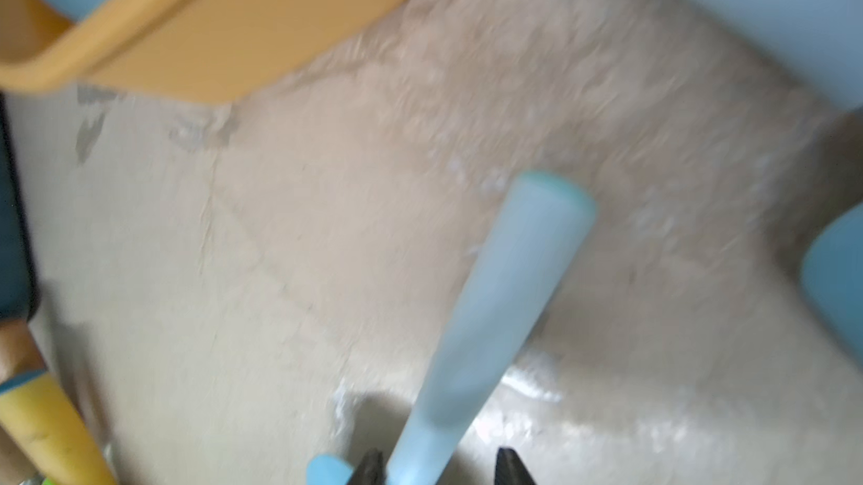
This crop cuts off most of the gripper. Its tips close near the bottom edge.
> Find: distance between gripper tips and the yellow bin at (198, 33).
About 130 millimeters
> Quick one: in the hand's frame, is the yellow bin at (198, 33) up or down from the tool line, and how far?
100 millimeters up
